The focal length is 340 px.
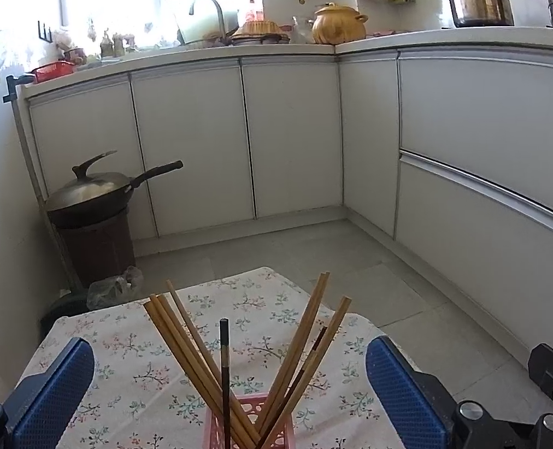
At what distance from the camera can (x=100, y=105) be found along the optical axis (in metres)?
1.026

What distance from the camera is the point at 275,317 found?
53.0cm

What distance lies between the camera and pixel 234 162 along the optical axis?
1.277m

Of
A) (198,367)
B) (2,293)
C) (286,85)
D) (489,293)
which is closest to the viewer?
(198,367)

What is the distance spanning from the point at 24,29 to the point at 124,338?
4.161ft

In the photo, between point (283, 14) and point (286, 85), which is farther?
point (283, 14)

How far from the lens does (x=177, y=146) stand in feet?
3.867

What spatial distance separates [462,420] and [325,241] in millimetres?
1317

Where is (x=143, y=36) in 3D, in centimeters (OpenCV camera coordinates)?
(-65.5, -100.0, 146.8)

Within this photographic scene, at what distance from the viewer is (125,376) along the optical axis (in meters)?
0.410

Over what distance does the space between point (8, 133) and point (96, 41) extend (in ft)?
2.920

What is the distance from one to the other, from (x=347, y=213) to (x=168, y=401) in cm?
126.8

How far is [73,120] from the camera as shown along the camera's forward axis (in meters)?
1.007

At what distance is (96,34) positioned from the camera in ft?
4.468

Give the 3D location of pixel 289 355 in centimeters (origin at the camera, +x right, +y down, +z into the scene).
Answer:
(1.4, 11.3, 27.9)

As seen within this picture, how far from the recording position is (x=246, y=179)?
1.318 meters

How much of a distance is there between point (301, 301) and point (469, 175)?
0.566 metres

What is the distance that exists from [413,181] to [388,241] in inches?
12.59

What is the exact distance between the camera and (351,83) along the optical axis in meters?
1.207

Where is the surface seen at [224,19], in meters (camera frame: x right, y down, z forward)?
(-0.219, -1.014, 1.426)

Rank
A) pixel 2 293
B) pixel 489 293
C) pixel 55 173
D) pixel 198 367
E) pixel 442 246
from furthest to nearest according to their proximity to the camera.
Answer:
pixel 55 173, pixel 442 246, pixel 489 293, pixel 2 293, pixel 198 367

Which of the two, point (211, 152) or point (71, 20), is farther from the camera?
point (71, 20)

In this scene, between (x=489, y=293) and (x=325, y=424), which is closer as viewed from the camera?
(x=325, y=424)
